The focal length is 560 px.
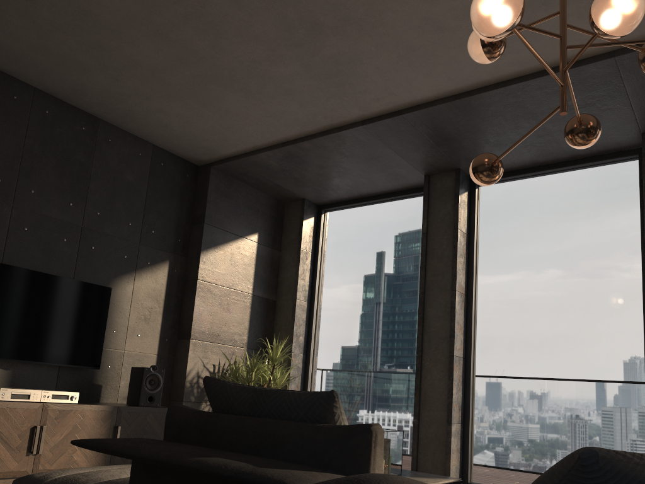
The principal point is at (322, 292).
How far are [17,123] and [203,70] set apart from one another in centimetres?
160

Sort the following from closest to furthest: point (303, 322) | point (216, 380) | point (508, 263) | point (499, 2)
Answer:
point (216, 380)
point (499, 2)
point (508, 263)
point (303, 322)

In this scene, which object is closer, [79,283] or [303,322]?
[79,283]

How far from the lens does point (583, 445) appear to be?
453 cm

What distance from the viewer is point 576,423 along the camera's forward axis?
15.1ft

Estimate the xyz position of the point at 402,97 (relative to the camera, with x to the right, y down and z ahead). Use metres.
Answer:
(0.62, -1.51, 4.30)

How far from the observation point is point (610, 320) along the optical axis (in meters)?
4.59

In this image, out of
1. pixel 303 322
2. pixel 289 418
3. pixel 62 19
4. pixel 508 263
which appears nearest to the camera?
pixel 289 418

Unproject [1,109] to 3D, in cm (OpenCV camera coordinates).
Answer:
(-250, -143, 433)

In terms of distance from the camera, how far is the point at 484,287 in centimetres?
530

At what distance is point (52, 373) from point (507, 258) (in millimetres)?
4120

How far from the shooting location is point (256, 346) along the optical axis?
6205 mm

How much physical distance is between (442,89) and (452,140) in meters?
0.75

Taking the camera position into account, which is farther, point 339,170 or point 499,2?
point 339,170

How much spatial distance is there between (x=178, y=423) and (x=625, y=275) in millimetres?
4162

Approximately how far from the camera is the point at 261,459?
1.41 meters

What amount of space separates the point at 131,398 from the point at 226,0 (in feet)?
10.5

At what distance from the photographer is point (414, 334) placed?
18.5 ft

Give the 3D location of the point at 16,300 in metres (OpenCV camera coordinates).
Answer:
(-2.35, 0.06, 4.28)

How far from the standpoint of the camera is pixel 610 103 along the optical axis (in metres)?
4.06

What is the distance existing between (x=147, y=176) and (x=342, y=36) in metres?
2.59

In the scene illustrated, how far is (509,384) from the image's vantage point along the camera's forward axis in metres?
4.98

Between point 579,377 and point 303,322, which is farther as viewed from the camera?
point 303,322
